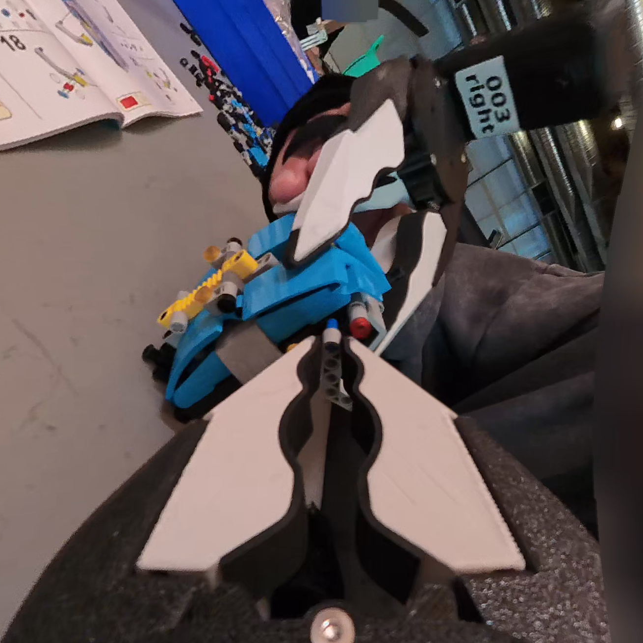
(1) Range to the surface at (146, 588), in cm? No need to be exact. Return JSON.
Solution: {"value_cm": 6}
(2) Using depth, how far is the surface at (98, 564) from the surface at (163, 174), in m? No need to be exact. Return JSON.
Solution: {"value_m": 0.32}
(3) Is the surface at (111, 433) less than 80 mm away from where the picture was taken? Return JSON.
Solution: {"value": false}
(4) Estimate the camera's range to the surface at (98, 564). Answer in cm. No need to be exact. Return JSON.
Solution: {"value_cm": 6}
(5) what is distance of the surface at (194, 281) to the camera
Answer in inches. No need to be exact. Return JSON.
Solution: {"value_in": 11}
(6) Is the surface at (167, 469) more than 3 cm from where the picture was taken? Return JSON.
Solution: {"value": true}
